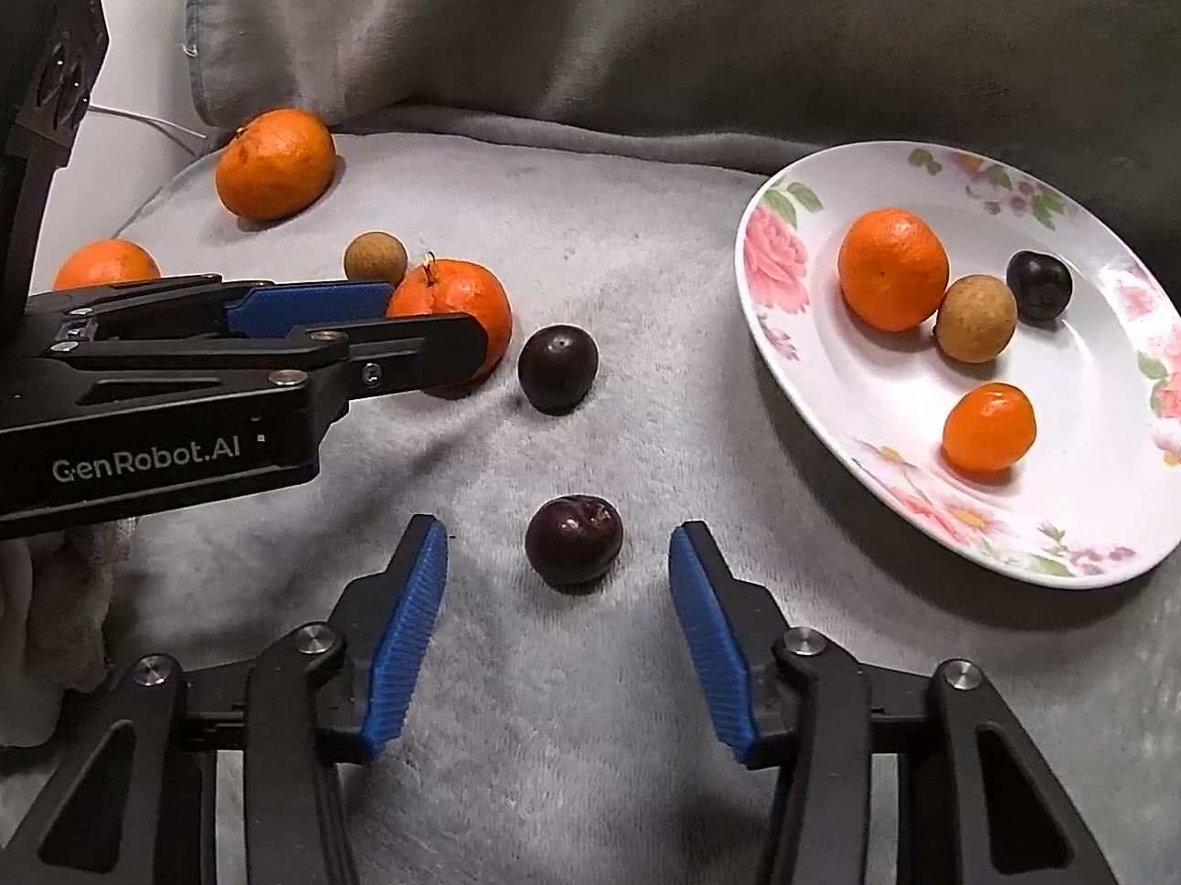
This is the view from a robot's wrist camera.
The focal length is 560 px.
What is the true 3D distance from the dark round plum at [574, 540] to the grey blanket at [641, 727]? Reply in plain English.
4.6 cm

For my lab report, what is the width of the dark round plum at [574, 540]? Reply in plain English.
The dark round plum at [574, 540]: about 2.1 cm.

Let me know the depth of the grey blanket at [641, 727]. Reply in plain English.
It's about 10.6 cm away.

